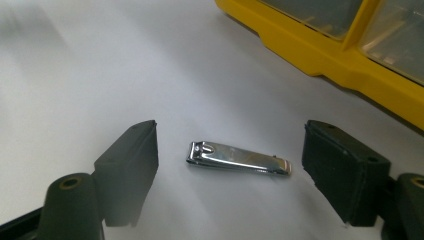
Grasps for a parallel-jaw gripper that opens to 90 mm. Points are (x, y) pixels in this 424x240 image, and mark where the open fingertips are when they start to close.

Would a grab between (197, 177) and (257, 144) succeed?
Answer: No

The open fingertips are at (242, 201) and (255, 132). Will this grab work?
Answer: Yes

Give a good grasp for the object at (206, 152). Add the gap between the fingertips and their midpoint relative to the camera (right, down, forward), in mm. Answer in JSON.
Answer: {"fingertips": [[221, 194], [234, 131]], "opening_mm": 40, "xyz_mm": [10, 23, 124]}

